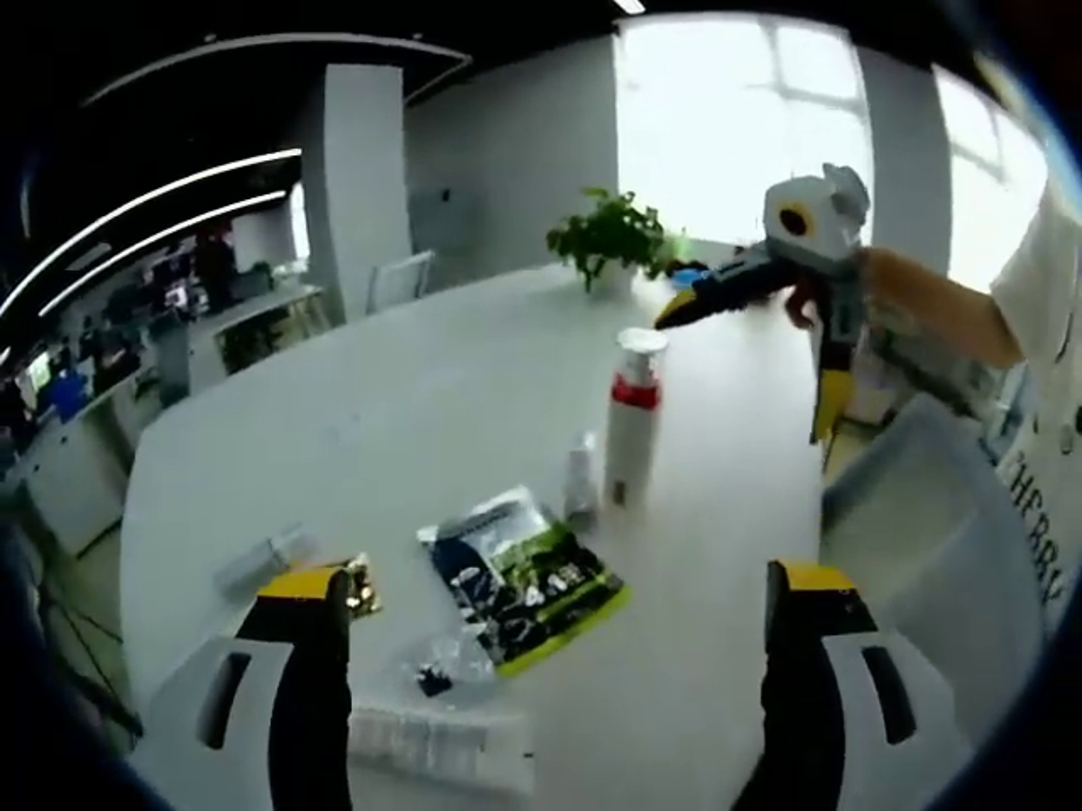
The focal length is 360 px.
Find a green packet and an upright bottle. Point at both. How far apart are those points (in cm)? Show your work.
Green packet: pixel (524, 578), depth ≈ 26.3 cm
Upright bottle: pixel (633, 416), depth ≈ 26.5 cm
Gap in the image plane ≈ 15.3 cm
Depth gap = 26.5 - 26.3 = 0.2 cm
Straight-line distance = √(gap in the image plane² + depth gap²) = √(15.3² + 0.2²) = 15.3 cm
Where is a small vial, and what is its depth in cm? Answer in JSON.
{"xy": [582, 477], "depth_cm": 33.0}
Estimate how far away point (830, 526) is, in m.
0.29
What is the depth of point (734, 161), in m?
1.63
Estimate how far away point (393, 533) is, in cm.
30.5
